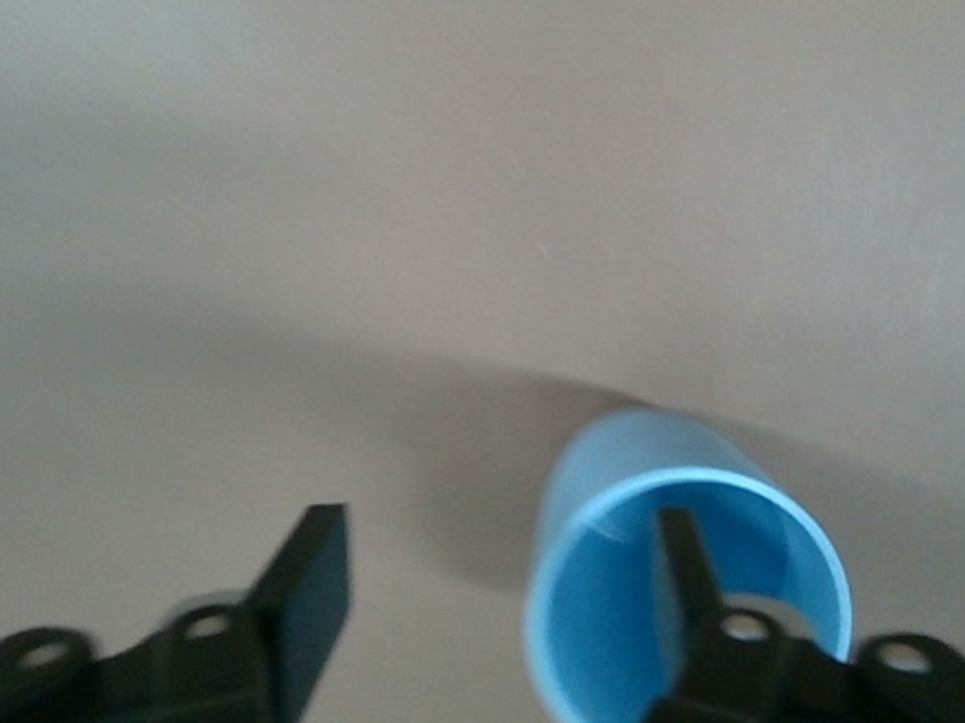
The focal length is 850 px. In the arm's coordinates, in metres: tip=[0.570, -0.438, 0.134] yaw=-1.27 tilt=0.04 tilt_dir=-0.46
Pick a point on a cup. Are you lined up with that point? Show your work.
Cup: pixel (608, 645)
Spot straight below the gripper: (509, 423)
Gap right in the image ≈ 0.027 m
Gap up in the image ≈ -0.044 m
Image right, in the arm's axes = (cos(yaw), sin(yaw)) = (cos(-1.27), sin(-1.27)) = (0.296, -0.955)
Image up, in the arm's axes = (-sin(yaw), cos(yaw)) = (0.955, 0.296)
Move = gap right × image right + gap up × image up = 0.027 × (0.296, -0.955) + (-0.044) × (0.955, 0.296) = (-0.034, -0.039) m
Goal = tip + move = (0.570, -0.438) + (-0.034, -0.039) = (0.536, -0.477) m
Distance to move = √((-0.034)² + (-0.039)²) = 0.052 m
Lined up (within 0.02 m)? 0.052 ≥ 0.02, so no
